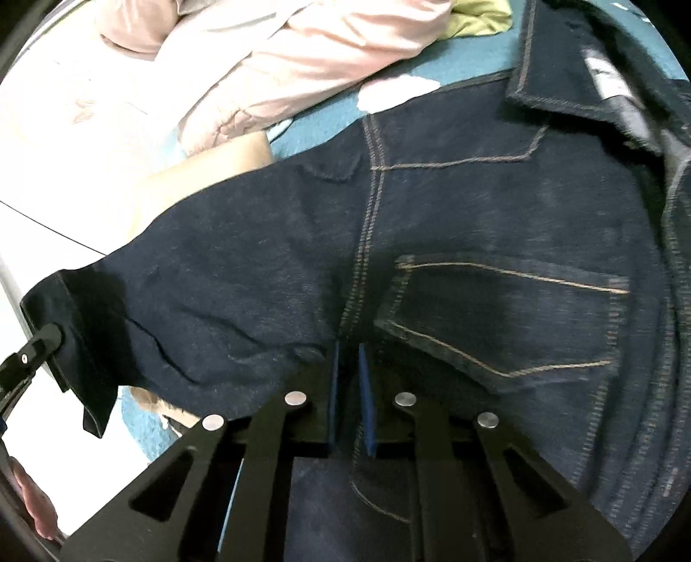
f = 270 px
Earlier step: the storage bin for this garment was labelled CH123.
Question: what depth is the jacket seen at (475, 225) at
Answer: 130 mm

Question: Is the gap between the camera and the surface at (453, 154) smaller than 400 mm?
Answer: yes

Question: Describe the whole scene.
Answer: A dark denim garment with a collar, sleeve and pocket is spread out over a blue surface, with black gripper jaws reaching in from the bottom. Pale pink fabric and a bit of yellow-green cloth lie near the top, and part of another gripper or tool is at the left edge.

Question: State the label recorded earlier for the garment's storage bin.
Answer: The storage bin was labelled CH123.

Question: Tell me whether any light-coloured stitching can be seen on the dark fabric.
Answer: Yes, light-coloured stitching runs along the seams and pocket of the dark fabric.

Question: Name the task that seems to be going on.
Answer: Handling or folding clothing

